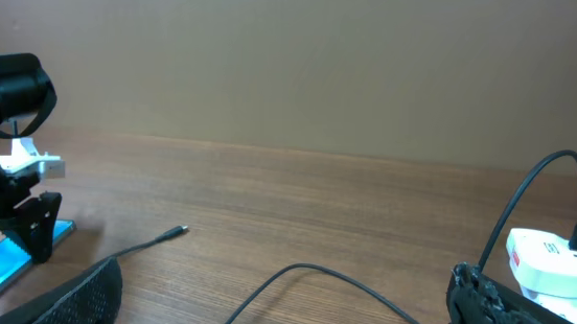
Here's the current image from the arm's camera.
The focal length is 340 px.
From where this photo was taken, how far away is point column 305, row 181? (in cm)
around 54.9 centimeters
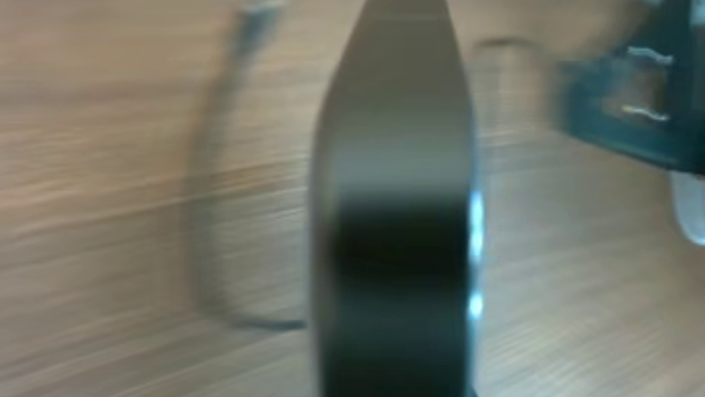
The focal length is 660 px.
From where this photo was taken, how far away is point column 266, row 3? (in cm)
around 35.3 centimeters
